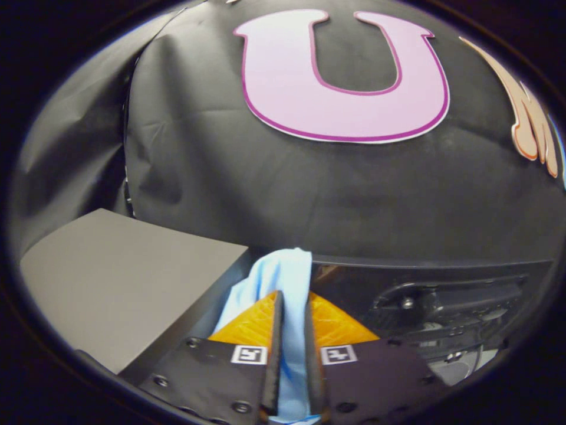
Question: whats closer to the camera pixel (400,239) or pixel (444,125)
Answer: pixel (444,125)

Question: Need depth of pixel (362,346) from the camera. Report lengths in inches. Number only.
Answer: 2.2

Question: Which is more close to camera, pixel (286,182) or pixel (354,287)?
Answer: pixel (354,287)

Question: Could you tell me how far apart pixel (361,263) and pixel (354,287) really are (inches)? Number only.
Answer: 0.9

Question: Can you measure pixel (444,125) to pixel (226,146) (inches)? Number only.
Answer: 11.6

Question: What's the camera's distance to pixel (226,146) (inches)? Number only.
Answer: 10.0

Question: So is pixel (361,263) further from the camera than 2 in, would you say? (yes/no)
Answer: yes

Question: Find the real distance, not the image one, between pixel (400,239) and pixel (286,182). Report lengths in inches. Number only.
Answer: 7.2

